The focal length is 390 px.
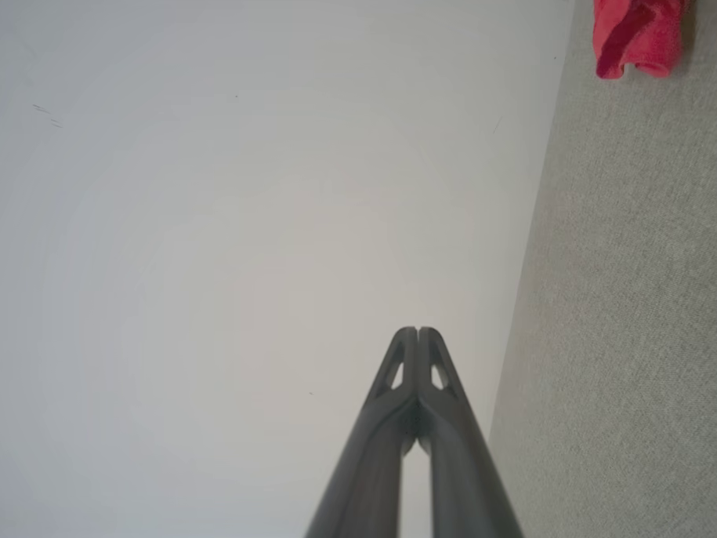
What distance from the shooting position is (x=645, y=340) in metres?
0.18

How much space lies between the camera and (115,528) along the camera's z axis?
2.779ft

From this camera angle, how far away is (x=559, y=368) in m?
0.28

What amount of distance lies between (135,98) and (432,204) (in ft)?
1.34

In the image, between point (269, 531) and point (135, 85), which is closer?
point (135, 85)

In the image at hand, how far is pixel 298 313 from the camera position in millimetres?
631

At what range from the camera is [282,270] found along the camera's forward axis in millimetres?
605

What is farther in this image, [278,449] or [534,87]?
[278,449]

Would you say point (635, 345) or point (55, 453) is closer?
point (635, 345)

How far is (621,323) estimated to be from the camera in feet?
0.65

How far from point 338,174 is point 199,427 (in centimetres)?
52.0

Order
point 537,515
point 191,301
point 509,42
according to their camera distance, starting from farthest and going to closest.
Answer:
point 191,301 → point 509,42 → point 537,515

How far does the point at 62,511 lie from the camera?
82.4cm

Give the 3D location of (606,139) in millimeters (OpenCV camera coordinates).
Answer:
(153, -80, 221)

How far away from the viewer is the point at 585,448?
24.0cm

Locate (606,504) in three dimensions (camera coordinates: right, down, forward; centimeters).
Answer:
(15.0, 14.4, 21.3)

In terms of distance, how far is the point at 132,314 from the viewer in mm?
646

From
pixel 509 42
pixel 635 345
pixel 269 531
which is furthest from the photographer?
pixel 269 531

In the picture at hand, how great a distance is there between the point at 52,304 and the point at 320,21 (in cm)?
57.4

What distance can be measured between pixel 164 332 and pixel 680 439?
26.46 inches

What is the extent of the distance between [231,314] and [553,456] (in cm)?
49.8

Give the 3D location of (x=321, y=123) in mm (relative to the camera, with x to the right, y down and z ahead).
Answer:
(-47, -193, 528)

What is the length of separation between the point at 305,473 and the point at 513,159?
2.240 ft
